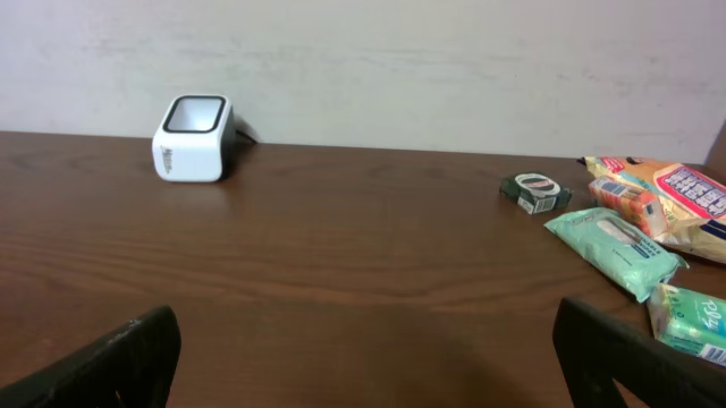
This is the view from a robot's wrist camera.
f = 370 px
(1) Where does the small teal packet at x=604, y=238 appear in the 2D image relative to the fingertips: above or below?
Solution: Above.
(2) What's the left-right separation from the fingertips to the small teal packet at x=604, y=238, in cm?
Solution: 24.9 centimeters to the right.
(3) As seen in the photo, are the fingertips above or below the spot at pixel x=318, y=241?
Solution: Below.
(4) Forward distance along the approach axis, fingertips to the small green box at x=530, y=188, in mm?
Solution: About 359 millimeters.
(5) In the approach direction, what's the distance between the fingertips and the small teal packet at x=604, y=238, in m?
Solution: About 0.255 meters.
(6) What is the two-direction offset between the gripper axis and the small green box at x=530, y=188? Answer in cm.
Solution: 21.3 centimeters to the right, then 10.5 centimeters down.
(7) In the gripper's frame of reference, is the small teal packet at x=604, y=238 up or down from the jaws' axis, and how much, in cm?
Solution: 11.8 centimeters down.
